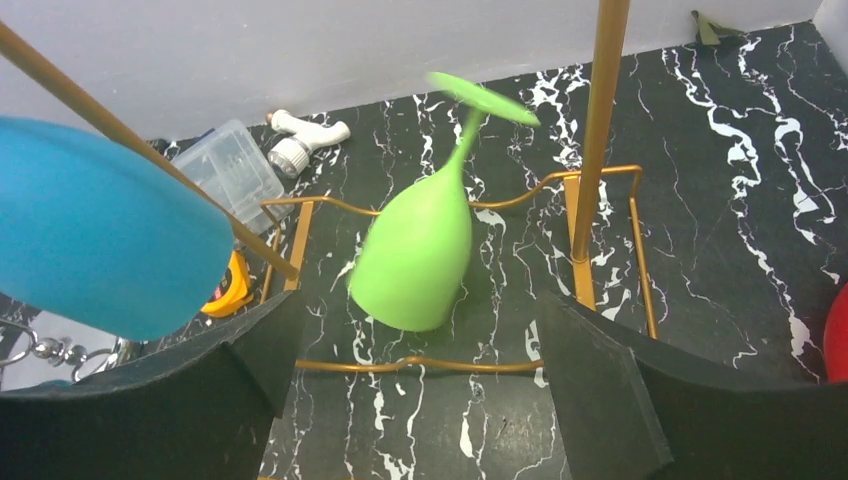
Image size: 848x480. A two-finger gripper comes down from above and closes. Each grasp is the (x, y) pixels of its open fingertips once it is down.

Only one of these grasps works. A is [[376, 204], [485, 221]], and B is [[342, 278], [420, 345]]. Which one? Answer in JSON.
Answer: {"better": "A", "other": "slips"}

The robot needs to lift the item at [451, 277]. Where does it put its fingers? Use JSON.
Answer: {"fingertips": [[392, 194], [480, 250]]}

